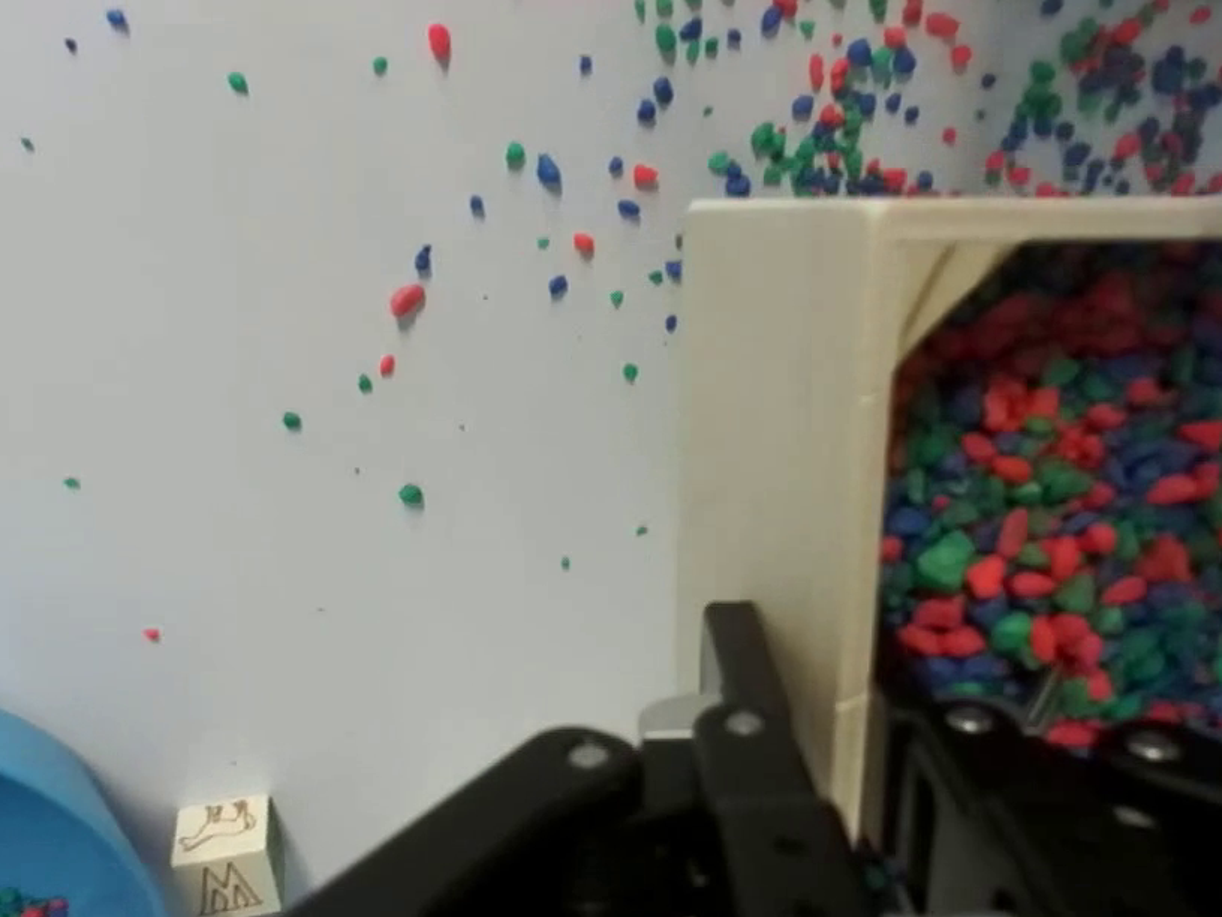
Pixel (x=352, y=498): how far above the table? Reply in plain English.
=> Pixel (x=352, y=498) is 0.0 centimeters above the table.
